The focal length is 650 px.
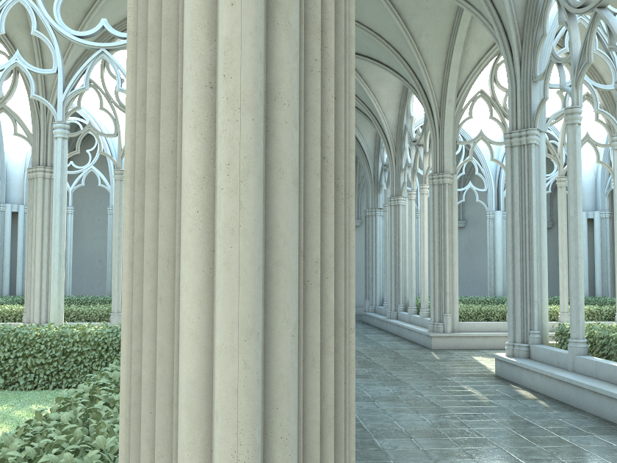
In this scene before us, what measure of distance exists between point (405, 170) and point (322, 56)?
17.7 meters

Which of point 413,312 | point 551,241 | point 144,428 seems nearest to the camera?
point 144,428

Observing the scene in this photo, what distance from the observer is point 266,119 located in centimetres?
180

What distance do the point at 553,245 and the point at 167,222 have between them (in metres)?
29.2

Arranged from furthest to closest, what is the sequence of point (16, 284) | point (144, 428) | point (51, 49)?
point (16, 284) > point (51, 49) > point (144, 428)

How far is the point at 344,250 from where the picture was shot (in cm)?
197

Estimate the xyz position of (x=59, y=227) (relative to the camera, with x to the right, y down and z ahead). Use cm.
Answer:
(-388, -6, 1011)

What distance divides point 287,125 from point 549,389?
8.41m

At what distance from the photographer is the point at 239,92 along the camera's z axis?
1.71m

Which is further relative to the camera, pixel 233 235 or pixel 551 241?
pixel 551 241

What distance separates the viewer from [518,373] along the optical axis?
33.2 ft

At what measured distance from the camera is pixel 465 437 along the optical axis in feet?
22.2

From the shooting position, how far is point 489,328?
15.3 meters

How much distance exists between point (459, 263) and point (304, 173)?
2733 cm

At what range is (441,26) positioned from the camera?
14485 mm

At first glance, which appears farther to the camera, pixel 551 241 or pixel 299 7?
pixel 551 241

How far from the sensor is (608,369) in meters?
8.16

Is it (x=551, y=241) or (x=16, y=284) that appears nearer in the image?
(x=16, y=284)

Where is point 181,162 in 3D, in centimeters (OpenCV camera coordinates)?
(-36, -19, 184)

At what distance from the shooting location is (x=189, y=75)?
1811 mm

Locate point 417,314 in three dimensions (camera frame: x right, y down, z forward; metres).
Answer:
(3.16, 2.41, 18.87)

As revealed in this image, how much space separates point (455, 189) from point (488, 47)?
10.8 ft

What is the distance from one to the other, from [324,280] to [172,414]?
1.89 feet
